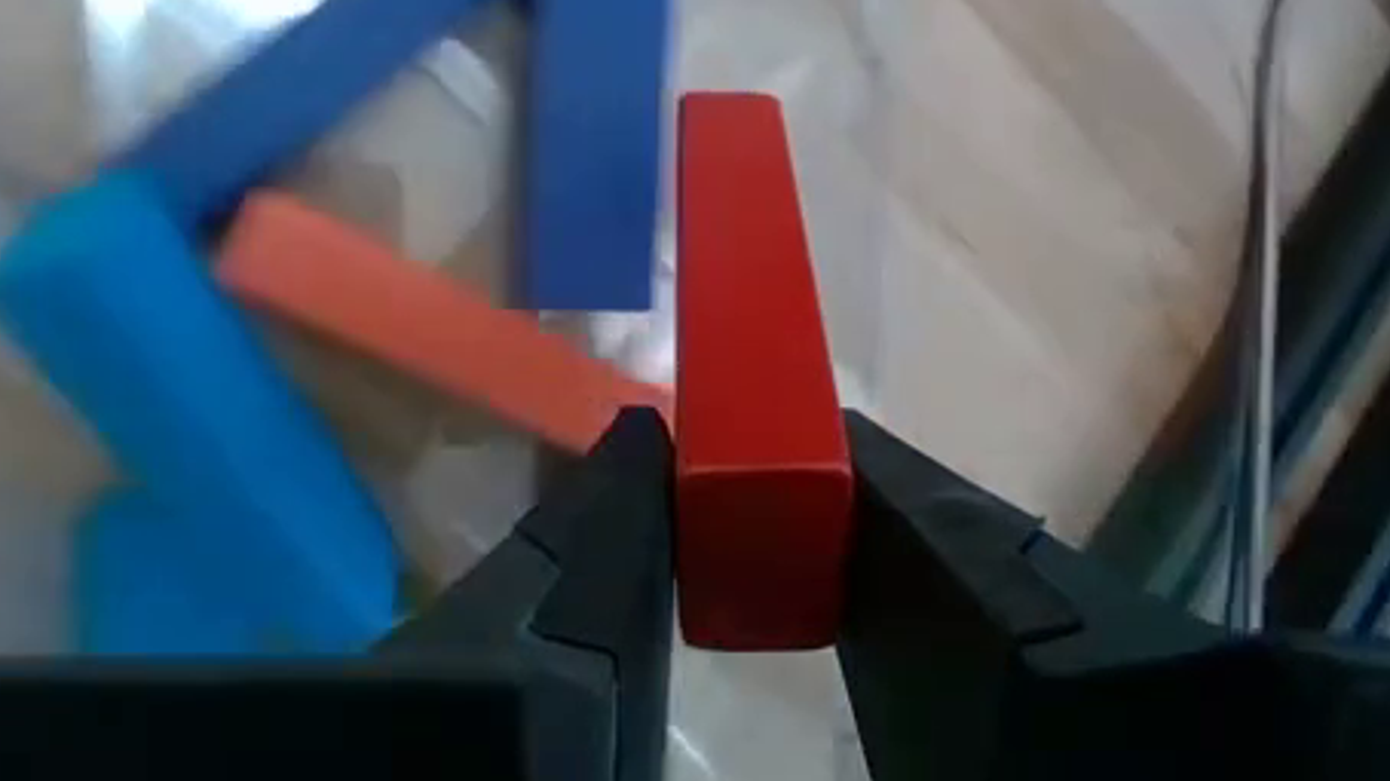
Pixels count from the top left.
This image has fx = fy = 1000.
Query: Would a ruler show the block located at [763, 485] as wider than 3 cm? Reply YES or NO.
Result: NO
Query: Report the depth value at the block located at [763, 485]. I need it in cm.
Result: I'd estimate 8.7 cm.
